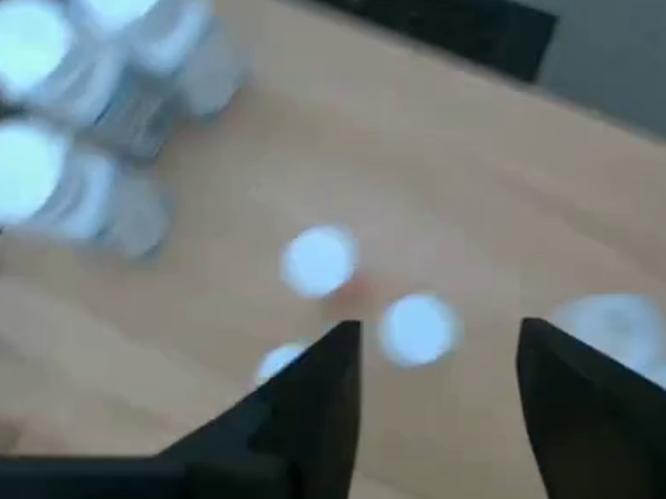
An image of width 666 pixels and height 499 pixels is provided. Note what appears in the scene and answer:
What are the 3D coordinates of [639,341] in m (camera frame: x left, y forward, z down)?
(-0.223, 0.389, 0.067)

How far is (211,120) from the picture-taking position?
46.0 centimetres

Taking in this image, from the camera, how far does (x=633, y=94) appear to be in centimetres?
106.4

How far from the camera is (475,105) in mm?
434

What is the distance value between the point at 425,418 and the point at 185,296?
0.662 ft

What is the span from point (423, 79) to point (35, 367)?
14.61 inches

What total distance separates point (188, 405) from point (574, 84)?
984 millimetres

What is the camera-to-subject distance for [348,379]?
8.4 cm

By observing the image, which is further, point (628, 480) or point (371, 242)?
point (371, 242)

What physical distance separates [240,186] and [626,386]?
1.306 ft

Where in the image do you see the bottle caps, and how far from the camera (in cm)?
[320, 259], 28.1 cm

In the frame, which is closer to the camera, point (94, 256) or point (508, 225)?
point (508, 225)

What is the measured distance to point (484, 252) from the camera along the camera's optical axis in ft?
1.365

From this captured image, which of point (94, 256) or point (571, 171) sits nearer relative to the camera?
point (571, 171)

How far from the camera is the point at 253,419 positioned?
68 millimetres

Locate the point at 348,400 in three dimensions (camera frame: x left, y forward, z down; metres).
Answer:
(-0.003, 0.086, 0.023)

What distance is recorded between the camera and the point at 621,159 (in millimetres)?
413

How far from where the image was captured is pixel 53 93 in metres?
0.254
